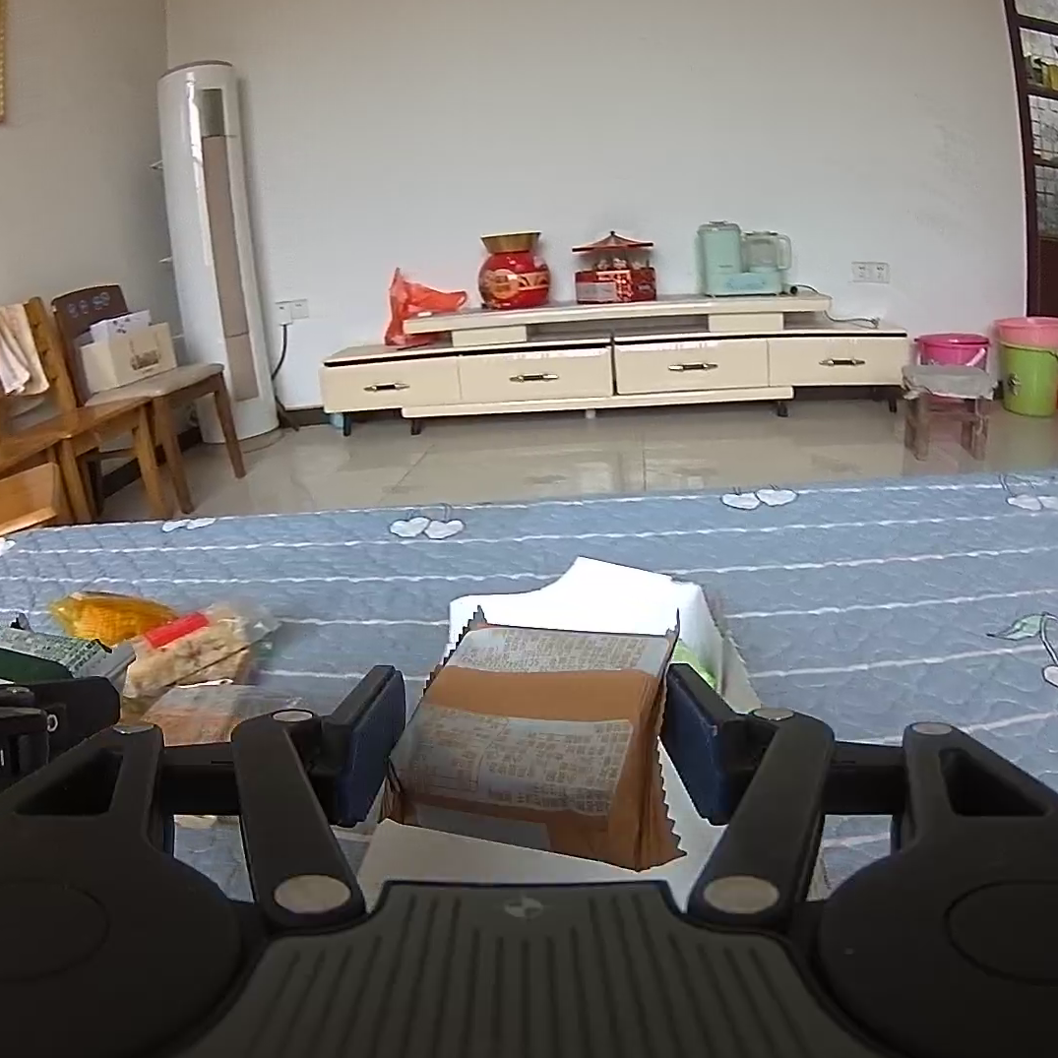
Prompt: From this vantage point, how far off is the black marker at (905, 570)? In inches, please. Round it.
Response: No black marker visible

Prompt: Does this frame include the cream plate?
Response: No

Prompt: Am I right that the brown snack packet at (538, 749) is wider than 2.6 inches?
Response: No

